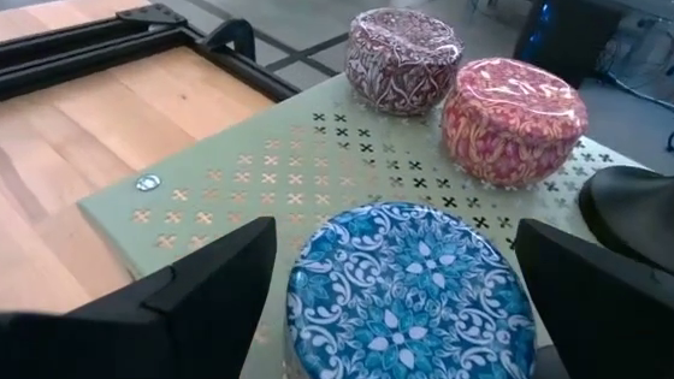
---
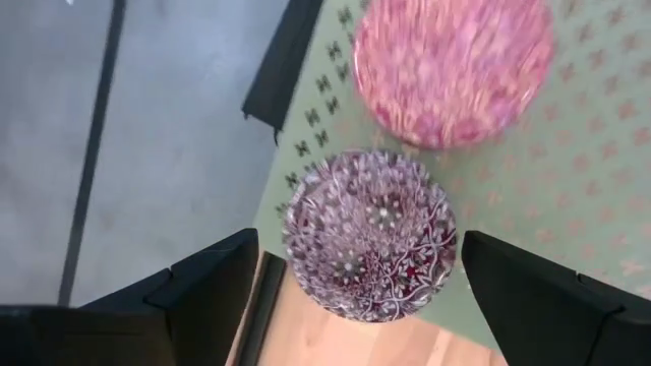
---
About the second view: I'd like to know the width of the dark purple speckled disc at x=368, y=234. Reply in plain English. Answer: I'd estimate 58 mm.
